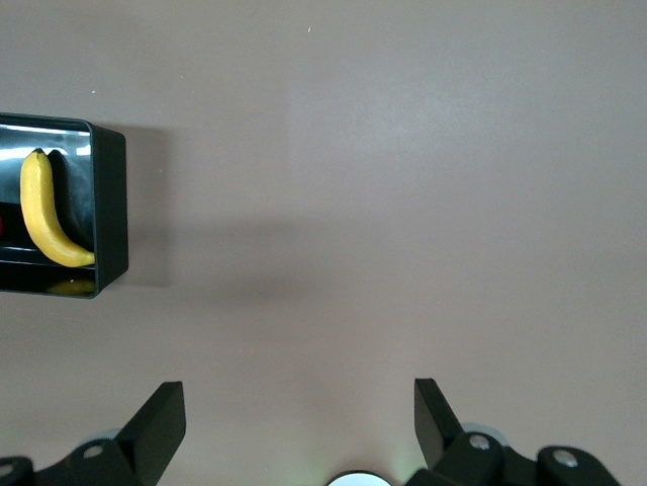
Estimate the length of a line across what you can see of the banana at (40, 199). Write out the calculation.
Real span ≈ 16.4 cm
Edges: (23, 163), (72, 267)
Span in the image = √((72 - 23)² + (267 - 163)²) = 115 px
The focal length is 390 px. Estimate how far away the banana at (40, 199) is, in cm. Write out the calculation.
Depth = focal length × real span / span in the image = 390 × 16.4 / 115 = 55.6 cm
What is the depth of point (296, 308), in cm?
64.0
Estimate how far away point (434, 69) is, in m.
0.56
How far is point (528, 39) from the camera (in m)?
0.55
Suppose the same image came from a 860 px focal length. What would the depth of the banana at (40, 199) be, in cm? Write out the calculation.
Depth = focal length × real span / span in the image = 860 × 16.4 / 115 = 122.6 cm
